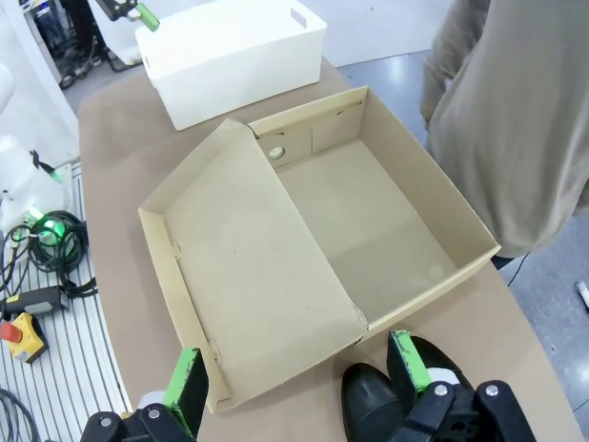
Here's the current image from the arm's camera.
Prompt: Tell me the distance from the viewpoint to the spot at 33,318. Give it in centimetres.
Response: 58.9

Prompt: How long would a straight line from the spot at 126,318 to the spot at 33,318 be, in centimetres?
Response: 34.2

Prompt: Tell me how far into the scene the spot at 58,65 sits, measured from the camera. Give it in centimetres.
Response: 268.6

